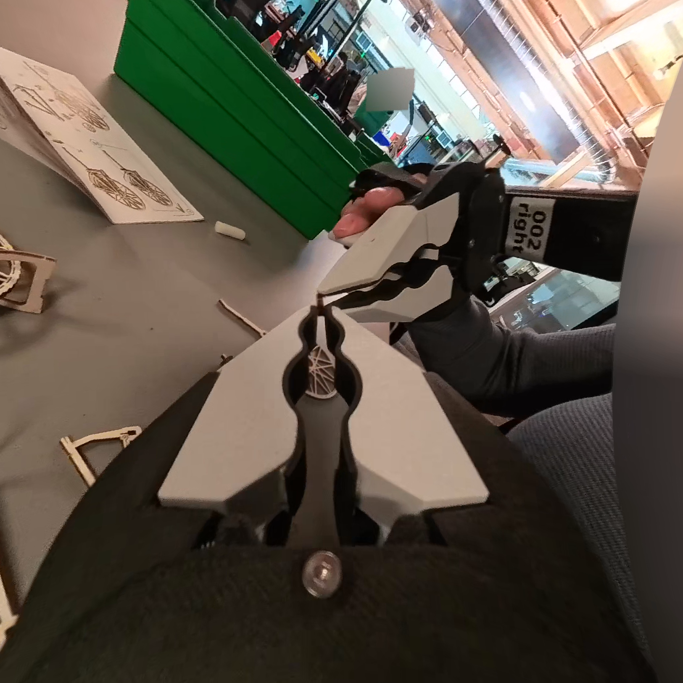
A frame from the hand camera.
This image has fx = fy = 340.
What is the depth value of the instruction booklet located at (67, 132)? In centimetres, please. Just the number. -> 23.0
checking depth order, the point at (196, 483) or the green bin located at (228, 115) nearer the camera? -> point at (196, 483)
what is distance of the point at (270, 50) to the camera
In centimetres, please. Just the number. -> 303.1
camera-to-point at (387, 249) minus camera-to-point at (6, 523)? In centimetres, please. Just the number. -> 5.9
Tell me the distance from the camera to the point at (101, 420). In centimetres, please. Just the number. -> 13.8
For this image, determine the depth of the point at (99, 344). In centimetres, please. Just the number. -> 15.7
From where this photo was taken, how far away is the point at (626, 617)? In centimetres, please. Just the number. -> 17.3
